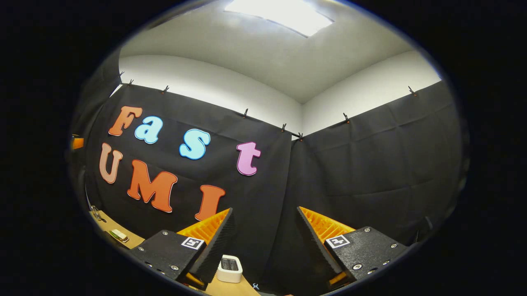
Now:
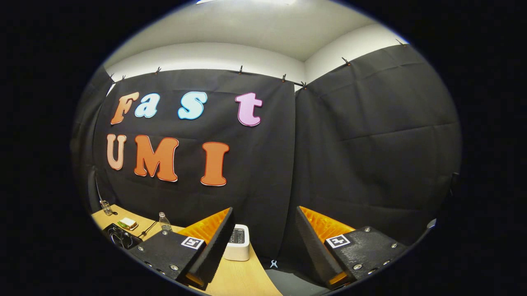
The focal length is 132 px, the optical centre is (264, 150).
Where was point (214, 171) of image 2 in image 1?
[208, 210]
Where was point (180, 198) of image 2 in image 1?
[172, 229]
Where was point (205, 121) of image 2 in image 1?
[205, 164]
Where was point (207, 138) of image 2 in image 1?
[205, 181]
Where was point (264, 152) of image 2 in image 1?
[256, 200]
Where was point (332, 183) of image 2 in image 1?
hidden
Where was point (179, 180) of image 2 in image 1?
[173, 212]
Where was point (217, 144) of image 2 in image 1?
[214, 188]
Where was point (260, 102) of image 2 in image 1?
[258, 153]
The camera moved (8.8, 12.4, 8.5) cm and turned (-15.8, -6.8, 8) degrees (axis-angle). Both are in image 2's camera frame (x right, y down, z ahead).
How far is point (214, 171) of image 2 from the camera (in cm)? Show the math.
Same point in image 1: (208, 210)
Lens distortion: too large to triangulate
Estimated depth ≈ 73.6 cm
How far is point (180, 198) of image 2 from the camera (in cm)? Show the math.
Same point in image 1: (172, 229)
Lens distortion: too large to triangulate
Estimated depth ≈ 64.2 cm
